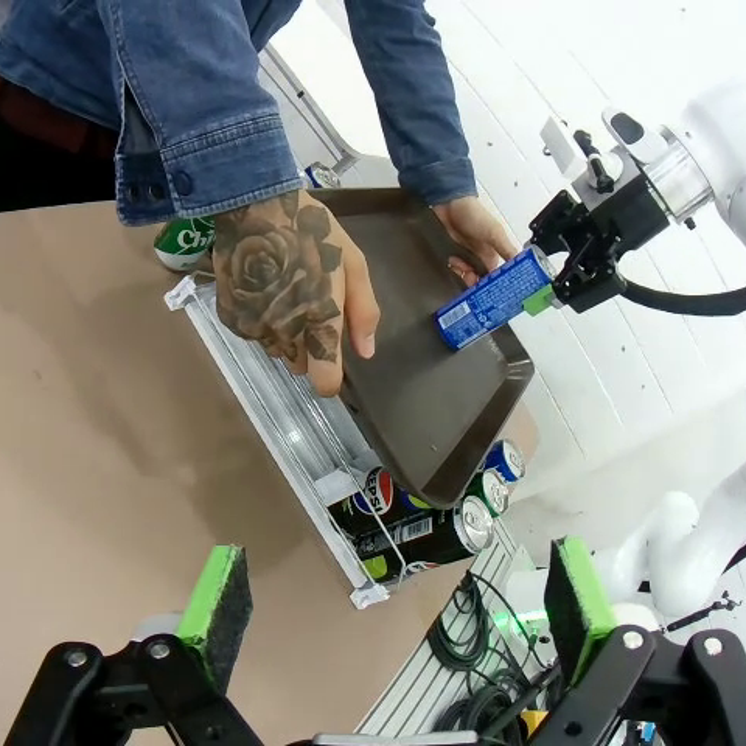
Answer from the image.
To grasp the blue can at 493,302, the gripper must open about 5.0 centimeters.
